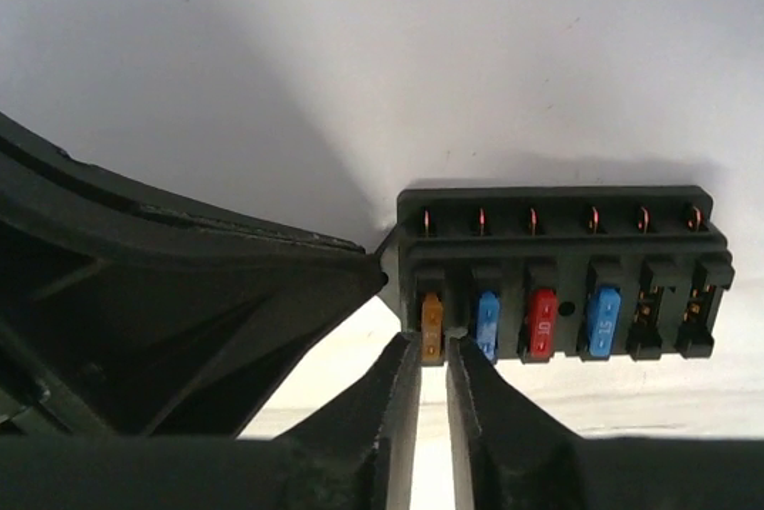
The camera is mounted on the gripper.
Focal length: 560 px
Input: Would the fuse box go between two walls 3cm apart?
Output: no
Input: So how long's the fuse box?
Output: That's around 9.5cm.
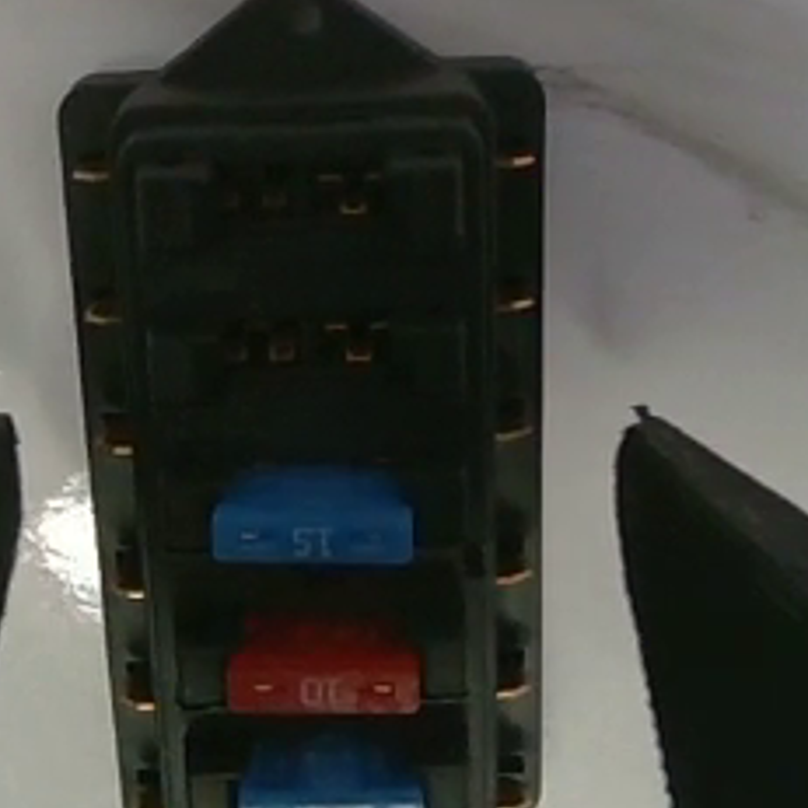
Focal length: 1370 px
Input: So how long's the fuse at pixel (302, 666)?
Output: That's around 1.8cm.
